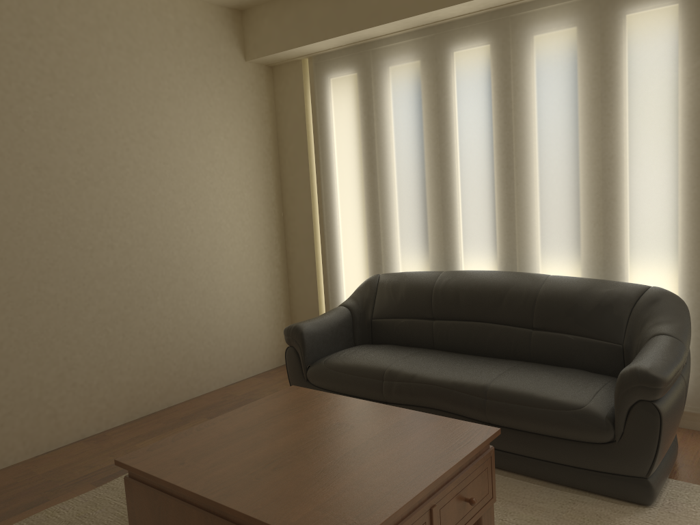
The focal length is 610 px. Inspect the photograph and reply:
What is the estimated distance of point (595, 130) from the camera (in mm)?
3616

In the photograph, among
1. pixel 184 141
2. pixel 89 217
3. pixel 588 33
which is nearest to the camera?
pixel 588 33

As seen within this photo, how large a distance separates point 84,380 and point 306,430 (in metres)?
2.04

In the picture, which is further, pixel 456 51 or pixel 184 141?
pixel 184 141

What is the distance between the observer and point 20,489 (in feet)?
10.8

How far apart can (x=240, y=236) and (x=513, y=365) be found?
252 cm

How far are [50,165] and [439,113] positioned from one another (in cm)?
257

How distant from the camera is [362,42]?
4.55m

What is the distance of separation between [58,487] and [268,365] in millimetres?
2177

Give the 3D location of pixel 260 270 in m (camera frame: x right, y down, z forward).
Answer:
(-0.76, 0.07, 5.16)

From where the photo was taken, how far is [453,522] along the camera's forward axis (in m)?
2.26

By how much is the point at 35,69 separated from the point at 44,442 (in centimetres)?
229

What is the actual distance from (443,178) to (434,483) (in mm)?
2606

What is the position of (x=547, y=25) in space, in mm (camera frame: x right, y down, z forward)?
(1211, -1450, 3711)

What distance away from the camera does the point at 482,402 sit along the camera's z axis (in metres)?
3.14

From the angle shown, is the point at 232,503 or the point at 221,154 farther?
the point at 221,154

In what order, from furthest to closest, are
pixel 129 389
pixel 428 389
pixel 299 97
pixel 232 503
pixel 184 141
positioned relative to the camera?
pixel 299 97, pixel 184 141, pixel 129 389, pixel 428 389, pixel 232 503

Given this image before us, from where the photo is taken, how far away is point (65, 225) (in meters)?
3.83

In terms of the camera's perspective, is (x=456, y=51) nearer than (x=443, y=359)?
No

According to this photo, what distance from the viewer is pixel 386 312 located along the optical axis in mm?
4224

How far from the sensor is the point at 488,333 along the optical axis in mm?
3736

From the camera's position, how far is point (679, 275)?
3439 mm

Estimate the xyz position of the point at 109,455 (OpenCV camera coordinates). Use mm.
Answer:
(-1458, 1169, 3668)
